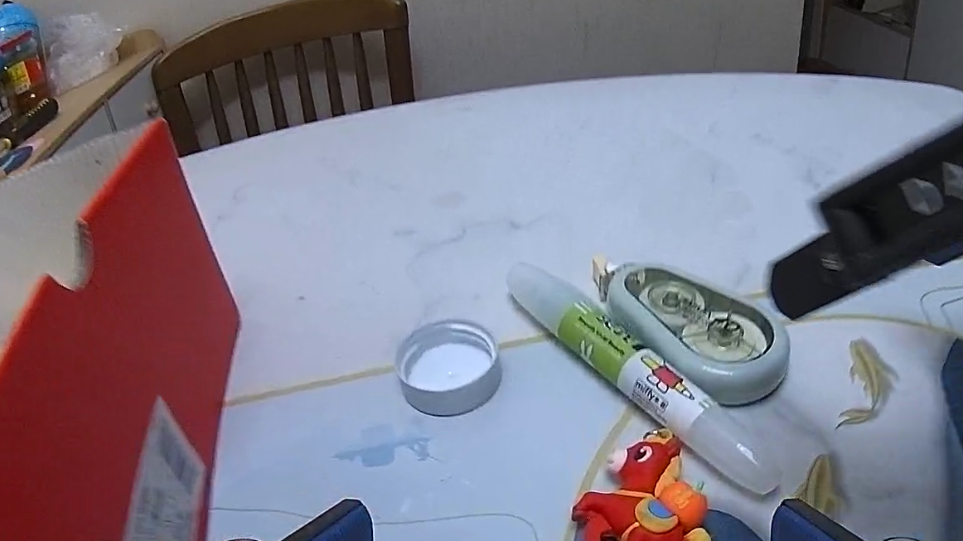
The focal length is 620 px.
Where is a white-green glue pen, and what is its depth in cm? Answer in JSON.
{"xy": [549, 300], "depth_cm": 25.0}
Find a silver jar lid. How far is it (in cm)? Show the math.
Location: (447, 363)
Endpoints: (399, 380), (498, 355)
Apparent size = sqrt((498 - 399)^2 + (380 - 355)^2) = 102 px
Actual size ≈ 4.0 cm
Distance = focal length * actual size / apparent size = 620 * 4.0 / 102 = 24.3 cm
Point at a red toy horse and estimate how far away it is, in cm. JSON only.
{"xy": [655, 513], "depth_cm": 17.6}
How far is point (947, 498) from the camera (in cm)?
19.0
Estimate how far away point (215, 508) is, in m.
0.195
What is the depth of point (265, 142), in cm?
43.2
